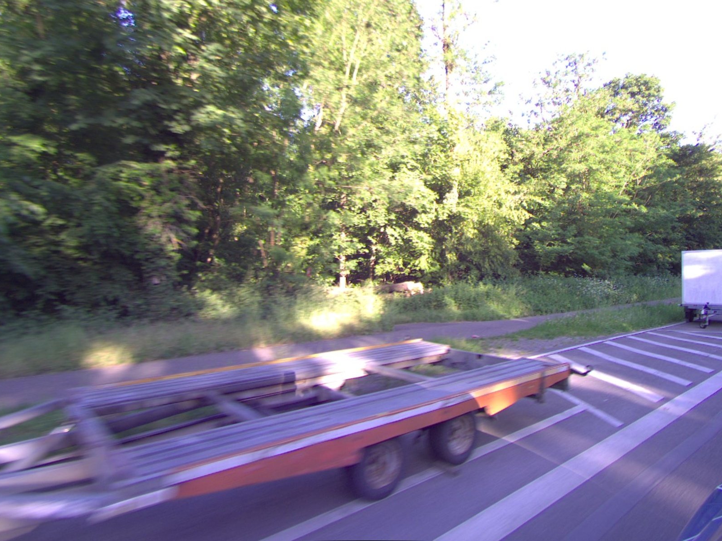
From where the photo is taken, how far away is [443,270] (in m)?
19.9

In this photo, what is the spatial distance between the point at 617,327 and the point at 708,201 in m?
28.8

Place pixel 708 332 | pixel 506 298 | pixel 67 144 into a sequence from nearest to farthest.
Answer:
pixel 708 332 → pixel 67 144 → pixel 506 298

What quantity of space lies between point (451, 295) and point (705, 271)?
23.8 ft

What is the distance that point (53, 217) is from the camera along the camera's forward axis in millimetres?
8920

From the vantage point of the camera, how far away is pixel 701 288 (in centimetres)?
1256

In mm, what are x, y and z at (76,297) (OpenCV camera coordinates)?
(-6040, 544, 9691)

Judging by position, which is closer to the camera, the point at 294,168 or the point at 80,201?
the point at 80,201

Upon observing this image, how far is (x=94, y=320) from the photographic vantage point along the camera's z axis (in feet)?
29.9

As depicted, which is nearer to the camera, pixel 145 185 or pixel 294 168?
pixel 145 185

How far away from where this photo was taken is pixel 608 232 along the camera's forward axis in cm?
2028

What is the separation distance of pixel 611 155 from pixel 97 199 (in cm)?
2322

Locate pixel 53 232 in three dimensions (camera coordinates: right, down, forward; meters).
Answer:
(-6.32, -0.75, 9.37)

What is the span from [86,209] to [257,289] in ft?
16.1

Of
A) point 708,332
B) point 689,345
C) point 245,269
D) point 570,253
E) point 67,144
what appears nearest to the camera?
point 689,345

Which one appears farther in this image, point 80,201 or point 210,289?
point 210,289

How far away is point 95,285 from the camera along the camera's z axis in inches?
389

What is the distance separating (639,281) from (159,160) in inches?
921

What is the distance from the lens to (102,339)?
7.85 m

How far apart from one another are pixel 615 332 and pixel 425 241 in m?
9.72

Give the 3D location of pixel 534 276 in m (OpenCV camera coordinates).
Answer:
(8.28, 0.25, 21.08)

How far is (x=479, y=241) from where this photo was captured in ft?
63.8

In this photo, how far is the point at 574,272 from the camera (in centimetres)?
2237
